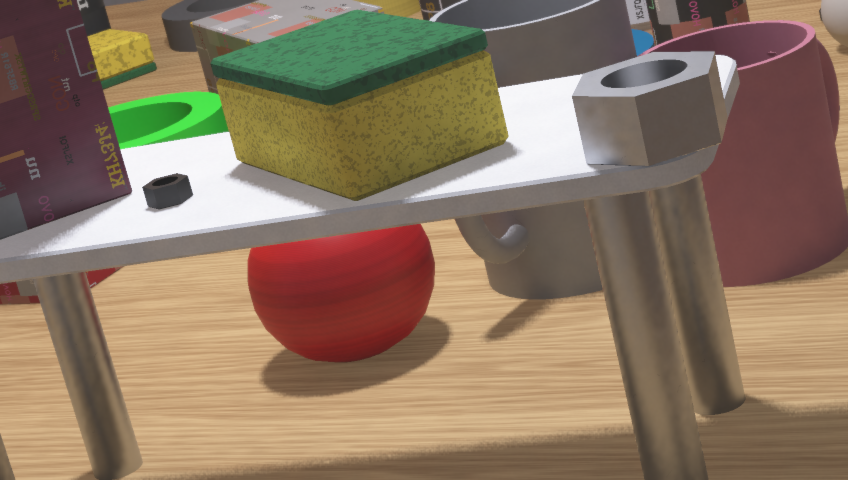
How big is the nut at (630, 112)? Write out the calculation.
Real size ≈ 4.1 cm
Edges: (578, 124), (722, 93)
Size in pixels = √((722 - 578)² + (124 - 93)²) = 147 px
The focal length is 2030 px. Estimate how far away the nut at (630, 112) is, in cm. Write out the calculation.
Depth = focal length · real size / size in pixels = 2030 · 4.1 / 147 = 56.6 cm
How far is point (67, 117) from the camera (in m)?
0.643
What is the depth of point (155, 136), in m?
1.029
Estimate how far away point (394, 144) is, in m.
0.590
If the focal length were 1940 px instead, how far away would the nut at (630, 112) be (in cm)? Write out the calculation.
Depth = focal length · real size / size in pixels = 1940 · 4.1 / 147 = 54.1 cm
